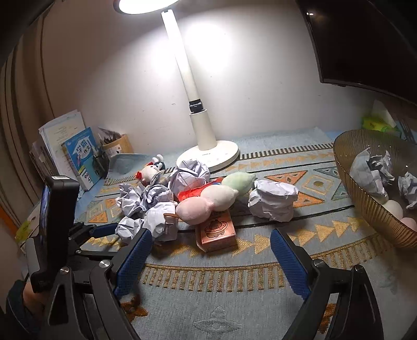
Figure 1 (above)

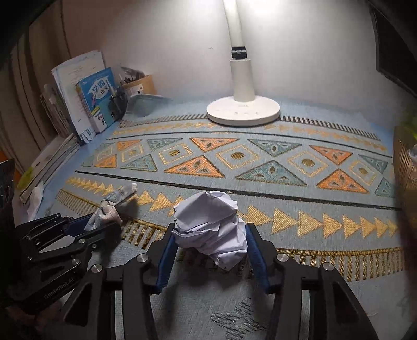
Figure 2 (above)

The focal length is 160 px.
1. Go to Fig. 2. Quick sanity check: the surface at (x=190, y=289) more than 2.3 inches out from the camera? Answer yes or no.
yes
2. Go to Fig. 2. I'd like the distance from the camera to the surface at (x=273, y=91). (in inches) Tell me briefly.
About 13.2 inches.
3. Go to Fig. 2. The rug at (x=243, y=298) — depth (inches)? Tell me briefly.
The rug at (x=243, y=298) sits about 3.9 inches away.
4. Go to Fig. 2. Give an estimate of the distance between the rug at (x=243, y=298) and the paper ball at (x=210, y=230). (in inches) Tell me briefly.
About 2.5 inches apart.
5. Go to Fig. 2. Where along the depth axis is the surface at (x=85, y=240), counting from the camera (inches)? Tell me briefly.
Close to 4.1 inches.
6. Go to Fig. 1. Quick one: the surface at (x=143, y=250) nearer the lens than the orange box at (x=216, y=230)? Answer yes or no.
yes
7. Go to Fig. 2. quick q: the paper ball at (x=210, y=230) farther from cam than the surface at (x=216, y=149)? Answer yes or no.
no
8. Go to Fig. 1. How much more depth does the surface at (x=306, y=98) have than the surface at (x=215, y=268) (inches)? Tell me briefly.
7.3 inches, approximately.
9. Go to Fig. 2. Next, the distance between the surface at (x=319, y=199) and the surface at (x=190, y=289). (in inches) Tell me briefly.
That's roughly 6.1 inches.
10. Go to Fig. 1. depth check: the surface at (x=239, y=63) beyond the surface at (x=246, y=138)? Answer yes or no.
no
